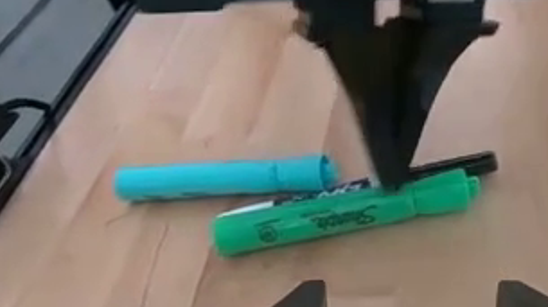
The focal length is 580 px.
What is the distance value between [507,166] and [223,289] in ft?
0.465

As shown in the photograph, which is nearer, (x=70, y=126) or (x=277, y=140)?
(x=277, y=140)

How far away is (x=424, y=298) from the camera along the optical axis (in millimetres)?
223

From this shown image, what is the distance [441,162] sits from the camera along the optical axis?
0.264 meters

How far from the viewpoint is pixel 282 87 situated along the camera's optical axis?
36.4 centimetres

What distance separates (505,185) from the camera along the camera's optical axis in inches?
9.91

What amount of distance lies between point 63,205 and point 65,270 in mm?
51

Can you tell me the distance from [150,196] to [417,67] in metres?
0.164

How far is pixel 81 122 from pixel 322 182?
0.198m

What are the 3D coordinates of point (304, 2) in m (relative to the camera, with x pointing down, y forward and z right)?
(-0.053, 0.212, 0.012)

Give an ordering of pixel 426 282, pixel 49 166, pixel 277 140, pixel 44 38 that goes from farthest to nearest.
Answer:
pixel 44 38 → pixel 49 166 → pixel 277 140 → pixel 426 282

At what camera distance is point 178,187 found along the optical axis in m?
0.311

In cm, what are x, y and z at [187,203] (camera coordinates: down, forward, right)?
(2.7, 31.3, -4.4)

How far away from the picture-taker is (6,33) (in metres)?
2.761

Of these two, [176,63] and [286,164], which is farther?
[176,63]

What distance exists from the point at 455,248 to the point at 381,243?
33 millimetres

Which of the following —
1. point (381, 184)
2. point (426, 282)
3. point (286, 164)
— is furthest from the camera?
point (286, 164)

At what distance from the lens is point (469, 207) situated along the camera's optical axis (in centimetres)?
25.0

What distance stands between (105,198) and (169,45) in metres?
0.151

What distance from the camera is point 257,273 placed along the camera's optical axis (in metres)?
0.263

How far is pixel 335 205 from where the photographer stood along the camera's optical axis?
260 millimetres

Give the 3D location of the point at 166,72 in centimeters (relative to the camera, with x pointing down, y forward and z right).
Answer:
(-5.4, 42.2, -7.2)
